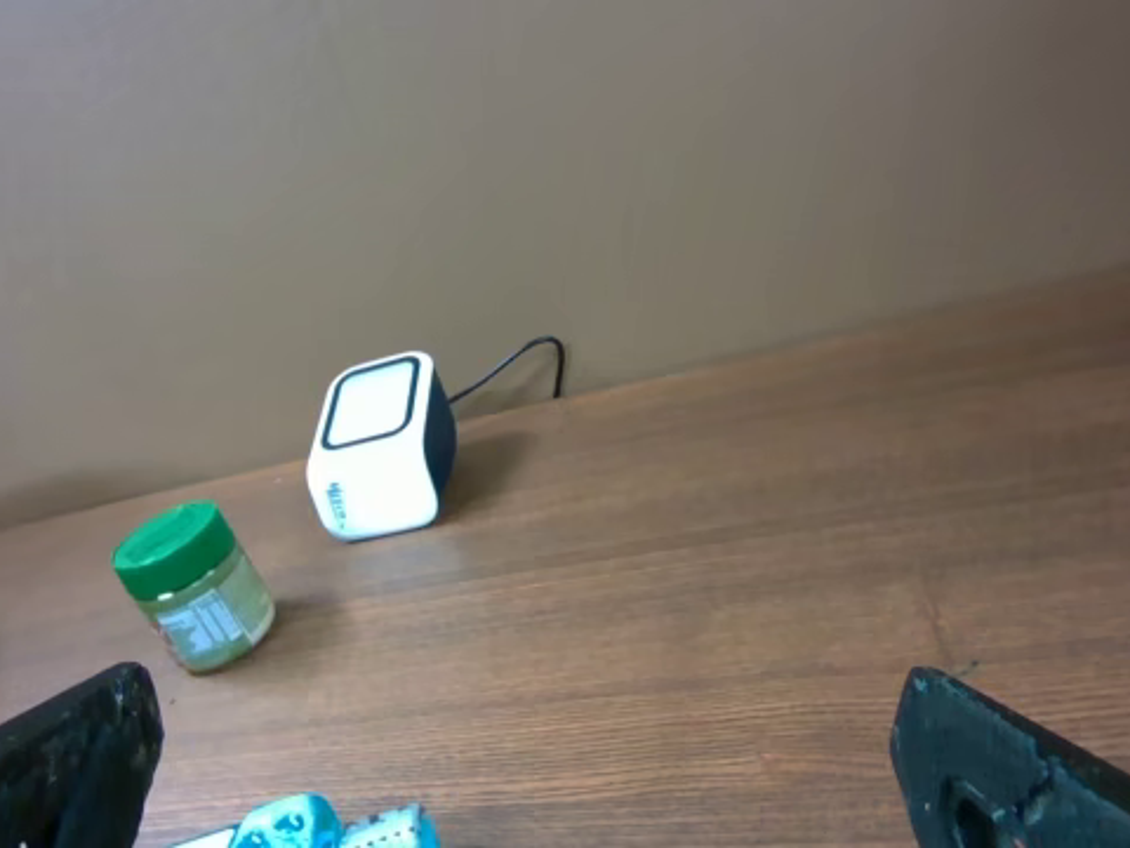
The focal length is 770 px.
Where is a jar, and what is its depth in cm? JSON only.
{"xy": [187, 573], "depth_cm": 42.8}
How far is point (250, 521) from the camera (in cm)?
62.7
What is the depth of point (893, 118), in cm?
51.9
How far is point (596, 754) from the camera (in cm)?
31.6
